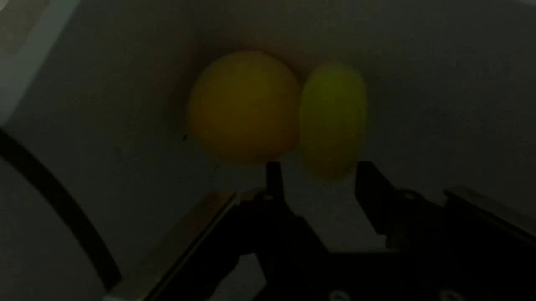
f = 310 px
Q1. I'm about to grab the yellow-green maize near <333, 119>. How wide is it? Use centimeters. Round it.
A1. About 3 centimeters

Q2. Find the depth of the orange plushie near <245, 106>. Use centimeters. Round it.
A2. About 16 centimeters

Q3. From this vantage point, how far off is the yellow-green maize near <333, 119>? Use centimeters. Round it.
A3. About 14 centimeters

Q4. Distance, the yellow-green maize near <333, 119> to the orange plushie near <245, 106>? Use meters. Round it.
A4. About 0.04 meters

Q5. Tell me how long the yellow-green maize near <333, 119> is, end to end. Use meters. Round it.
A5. About 0.06 meters

